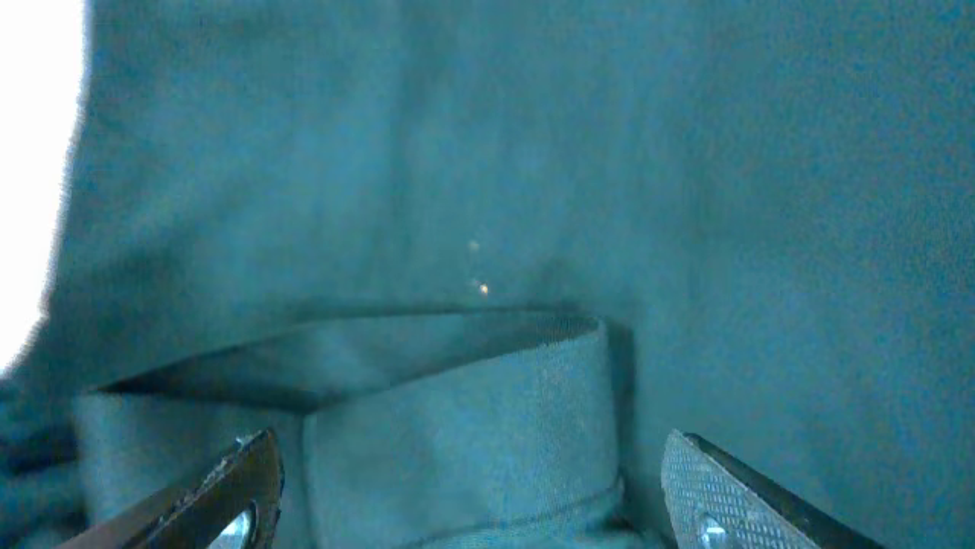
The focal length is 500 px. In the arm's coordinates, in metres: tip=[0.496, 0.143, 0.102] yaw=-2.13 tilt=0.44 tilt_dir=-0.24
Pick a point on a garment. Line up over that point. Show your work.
Garment: pixel (675, 168)
Going straight down, the gripper lands at: (520, 363)
Gap right in the picture ≈ 0.059 m
Gap up in the picture ≈ 0.075 m
Picture right, in the arm's axes = (cos(yaw), sin(yaw)) = (cos(-2.13), sin(-2.13)) = (-0.531, -0.848)
Picture up, in the arm's axes = (-sin(yaw), cos(yaw)) = (0.848, -0.531)
Move = gap right * picture right + gap up * picture up = 0.059 * (-0.531, -0.848) + 0.075 * (0.848, -0.531) = (0.032, -0.090) m
New position = tip + move = (0.496, 0.143) + (0.032, -0.090) = (0.528, 0.053) m
Length of the move = sqrt(0.032^2 + (-0.090)^2) = 0.096 m
Lined up already (within 0.02 m)? 0.096 >= 0.02, so no
